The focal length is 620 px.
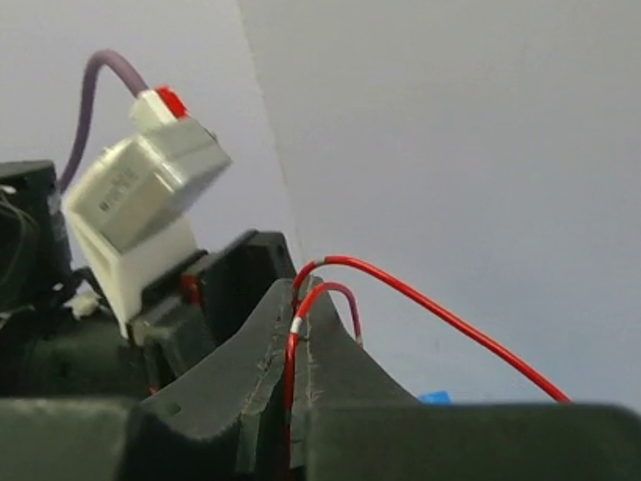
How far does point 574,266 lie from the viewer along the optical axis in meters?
0.350

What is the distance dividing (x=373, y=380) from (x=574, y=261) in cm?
29.6

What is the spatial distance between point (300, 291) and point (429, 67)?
0.997 feet

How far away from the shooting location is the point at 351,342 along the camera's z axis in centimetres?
10.1

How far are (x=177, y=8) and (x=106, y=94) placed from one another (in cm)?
10.4

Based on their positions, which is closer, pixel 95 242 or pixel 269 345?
pixel 269 345

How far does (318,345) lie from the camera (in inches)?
3.95

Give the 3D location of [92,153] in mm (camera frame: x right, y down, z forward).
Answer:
(-207, -79, 556)

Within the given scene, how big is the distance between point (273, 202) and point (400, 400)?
0.580 metres

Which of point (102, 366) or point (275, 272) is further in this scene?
point (275, 272)

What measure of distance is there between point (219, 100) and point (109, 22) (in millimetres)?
122

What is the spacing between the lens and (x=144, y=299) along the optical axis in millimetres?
231

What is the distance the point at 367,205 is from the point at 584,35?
0.850ft

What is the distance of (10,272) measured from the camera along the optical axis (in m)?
0.248

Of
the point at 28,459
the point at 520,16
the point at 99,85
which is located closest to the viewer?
the point at 28,459

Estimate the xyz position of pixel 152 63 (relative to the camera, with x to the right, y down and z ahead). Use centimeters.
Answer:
(-15.6, -16.4, 56.5)

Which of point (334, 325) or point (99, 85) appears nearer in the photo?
point (334, 325)

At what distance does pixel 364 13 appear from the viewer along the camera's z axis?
43.9 centimetres

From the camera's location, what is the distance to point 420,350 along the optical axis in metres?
0.534

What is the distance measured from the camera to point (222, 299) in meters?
0.249

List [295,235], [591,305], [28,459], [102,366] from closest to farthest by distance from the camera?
[28,459], [102,366], [591,305], [295,235]

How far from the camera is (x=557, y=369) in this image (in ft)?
1.283

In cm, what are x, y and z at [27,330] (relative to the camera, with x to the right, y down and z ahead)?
(-12.3, 3.8, 25.9)
